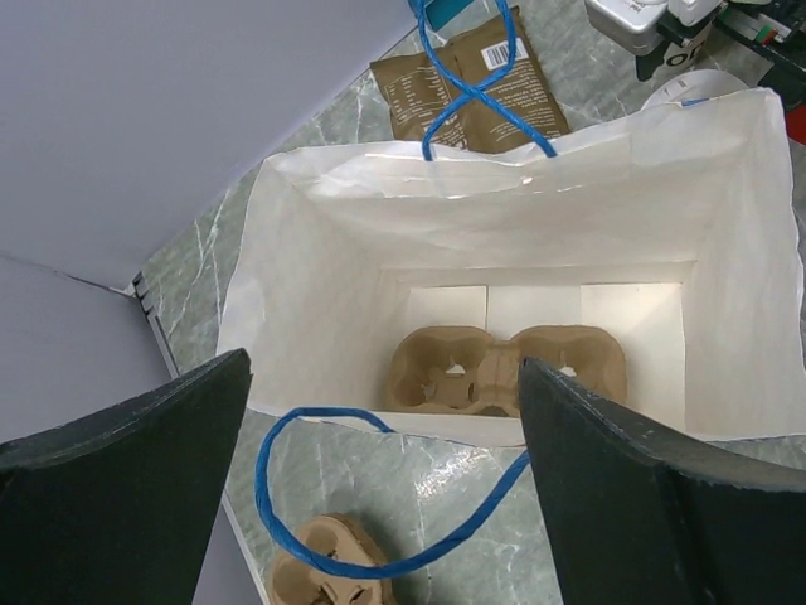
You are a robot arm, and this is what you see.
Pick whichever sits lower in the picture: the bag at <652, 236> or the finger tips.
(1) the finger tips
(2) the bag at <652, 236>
1
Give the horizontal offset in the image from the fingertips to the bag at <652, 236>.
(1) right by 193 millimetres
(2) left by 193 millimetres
1
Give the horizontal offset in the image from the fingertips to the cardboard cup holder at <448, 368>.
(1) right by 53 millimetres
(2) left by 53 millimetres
1
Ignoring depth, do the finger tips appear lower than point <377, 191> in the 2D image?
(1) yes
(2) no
1
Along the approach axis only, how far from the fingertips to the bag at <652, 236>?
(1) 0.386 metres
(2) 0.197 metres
2
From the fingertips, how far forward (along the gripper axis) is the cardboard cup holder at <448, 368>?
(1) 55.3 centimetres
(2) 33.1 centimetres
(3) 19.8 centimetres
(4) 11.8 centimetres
3
